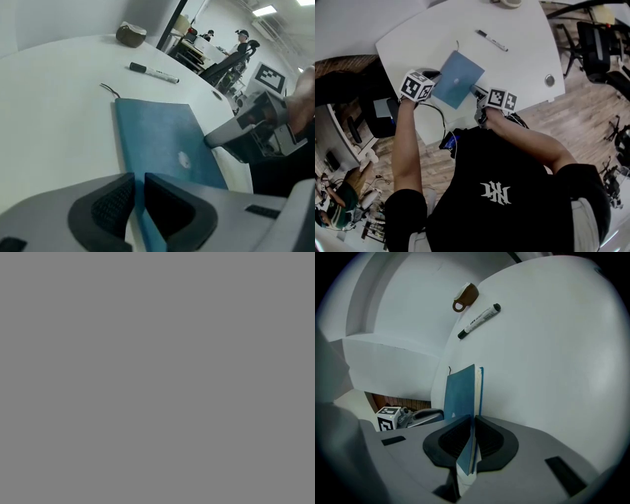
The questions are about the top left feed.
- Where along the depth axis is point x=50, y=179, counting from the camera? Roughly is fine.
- 3 inches
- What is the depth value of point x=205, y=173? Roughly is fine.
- 7 inches
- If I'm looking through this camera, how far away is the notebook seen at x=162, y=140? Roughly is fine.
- 6 inches
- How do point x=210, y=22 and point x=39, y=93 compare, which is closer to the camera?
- Point x=39, y=93
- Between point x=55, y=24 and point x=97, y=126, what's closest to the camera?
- Point x=97, y=126
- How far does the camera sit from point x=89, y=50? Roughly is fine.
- 9 inches
